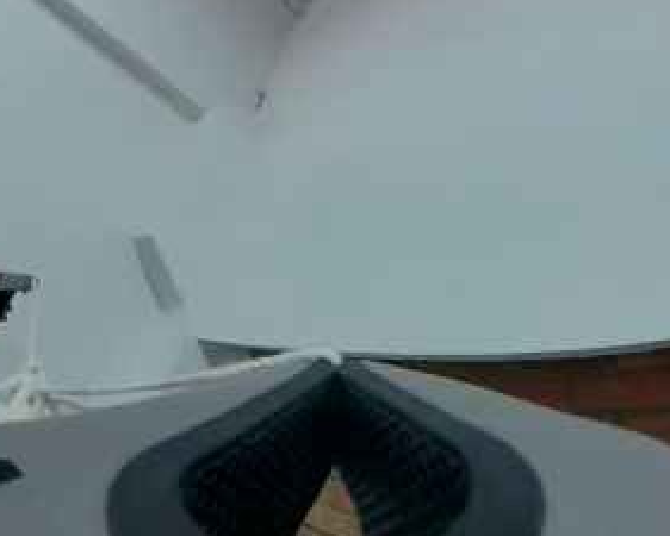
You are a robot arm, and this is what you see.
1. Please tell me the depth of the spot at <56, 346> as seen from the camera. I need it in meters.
It's 0.803 m away.
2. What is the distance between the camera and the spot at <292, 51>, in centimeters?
The spot at <292, 51> sits about 135.6 cm away.
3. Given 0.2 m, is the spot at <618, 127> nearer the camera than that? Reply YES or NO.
NO
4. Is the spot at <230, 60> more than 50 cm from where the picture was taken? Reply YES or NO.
YES
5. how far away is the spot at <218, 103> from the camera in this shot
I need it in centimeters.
Approximately 109.0 cm.
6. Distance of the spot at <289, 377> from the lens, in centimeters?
Somewhere near 10.5 cm.
